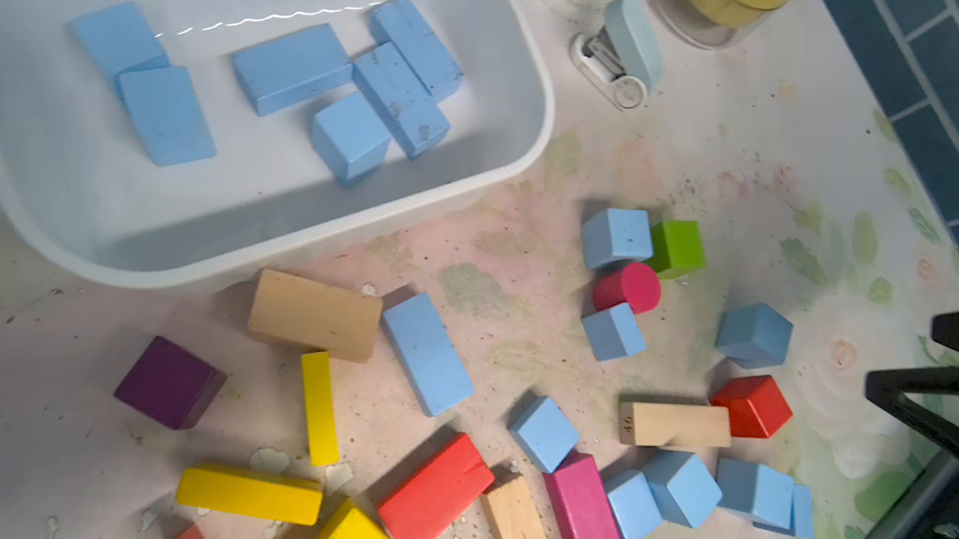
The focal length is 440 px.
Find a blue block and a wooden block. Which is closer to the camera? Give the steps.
Blue block: at (441, 382), depth ≈ 24.2 cm
Wooden block: at (304, 313), depth ≈ 21.4 cm
Depths: 21.4 < 24.2
Closer to the camera: wooden block
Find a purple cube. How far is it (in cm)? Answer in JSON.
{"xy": [169, 387], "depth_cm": 19.3}
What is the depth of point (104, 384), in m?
0.210
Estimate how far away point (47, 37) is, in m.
0.206
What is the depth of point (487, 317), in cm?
27.3
